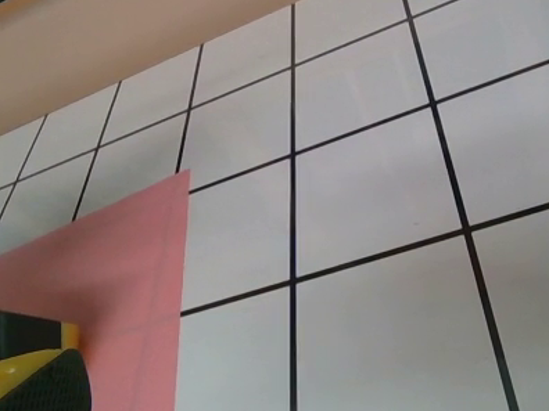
Query: Does the pink paper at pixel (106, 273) lie on the left-hand or right-hand side of the gripper?
Result: Left.
